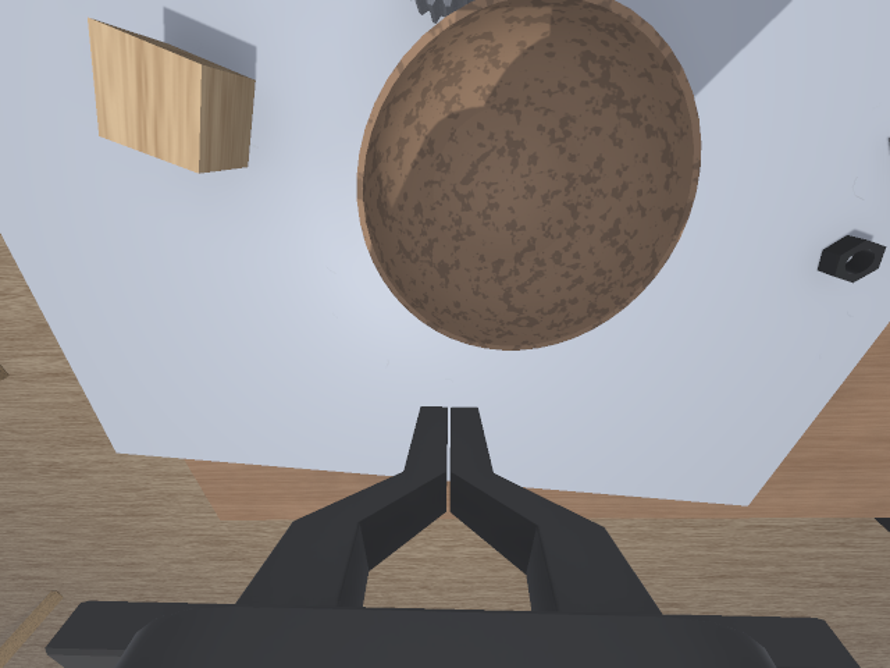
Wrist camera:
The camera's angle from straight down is 29°.
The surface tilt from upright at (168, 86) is 90°.
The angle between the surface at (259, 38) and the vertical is 90°.
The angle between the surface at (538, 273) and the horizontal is 44°.
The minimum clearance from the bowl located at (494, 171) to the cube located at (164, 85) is 5.2 centimeters.
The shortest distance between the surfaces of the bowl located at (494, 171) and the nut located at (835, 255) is 9.2 centimeters.
